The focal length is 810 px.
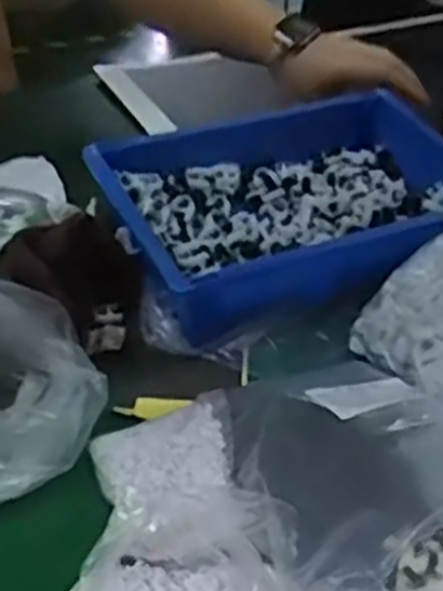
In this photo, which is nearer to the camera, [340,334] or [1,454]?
[1,454]

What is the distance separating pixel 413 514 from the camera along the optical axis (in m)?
0.460

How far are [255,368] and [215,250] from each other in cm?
11.0

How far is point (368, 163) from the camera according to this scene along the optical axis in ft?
2.582

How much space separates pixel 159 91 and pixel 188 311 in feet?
1.458

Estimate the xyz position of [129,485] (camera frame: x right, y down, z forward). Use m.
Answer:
(-0.056, 0.114, 0.480)

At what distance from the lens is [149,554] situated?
0.462 metres

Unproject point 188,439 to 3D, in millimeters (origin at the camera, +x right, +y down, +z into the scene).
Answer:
(-20, 89, 494)

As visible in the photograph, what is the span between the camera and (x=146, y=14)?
0.977m

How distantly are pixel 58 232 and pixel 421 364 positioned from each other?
0.297 meters

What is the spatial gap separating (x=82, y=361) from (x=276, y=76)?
49.7 cm

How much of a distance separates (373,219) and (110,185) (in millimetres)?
216

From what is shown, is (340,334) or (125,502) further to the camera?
(340,334)

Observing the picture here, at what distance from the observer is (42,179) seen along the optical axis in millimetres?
801

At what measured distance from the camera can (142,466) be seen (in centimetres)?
48.6

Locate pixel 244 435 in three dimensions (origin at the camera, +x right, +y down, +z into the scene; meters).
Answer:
(0.014, 0.085, 0.484)

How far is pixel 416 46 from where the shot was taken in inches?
46.01

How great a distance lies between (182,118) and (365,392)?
575 mm

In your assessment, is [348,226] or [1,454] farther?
[348,226]

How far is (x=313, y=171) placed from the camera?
784 millimetres

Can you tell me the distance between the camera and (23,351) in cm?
53.0
